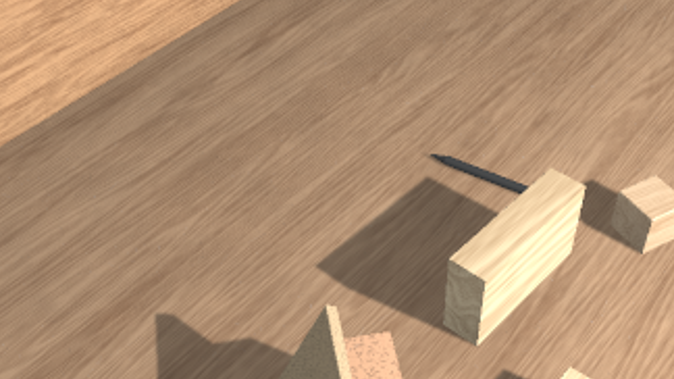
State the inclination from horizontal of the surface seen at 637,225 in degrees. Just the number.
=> 90
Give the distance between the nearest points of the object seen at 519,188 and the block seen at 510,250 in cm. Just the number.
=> 4.3
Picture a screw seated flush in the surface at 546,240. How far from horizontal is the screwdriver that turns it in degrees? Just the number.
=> 1
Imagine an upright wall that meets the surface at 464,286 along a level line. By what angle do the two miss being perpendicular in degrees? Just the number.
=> 90
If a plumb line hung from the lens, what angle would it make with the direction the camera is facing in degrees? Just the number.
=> 47
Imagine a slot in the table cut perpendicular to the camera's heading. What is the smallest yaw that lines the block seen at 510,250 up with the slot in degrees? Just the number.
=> 47
